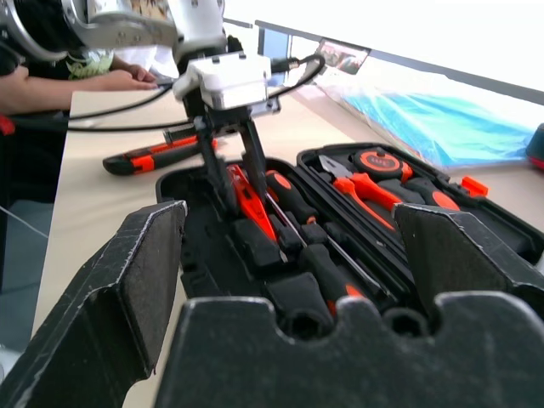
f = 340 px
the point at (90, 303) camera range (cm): 5.6
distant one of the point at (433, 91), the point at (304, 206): point at (433, 91)
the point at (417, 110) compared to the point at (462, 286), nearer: point at (462, 286)
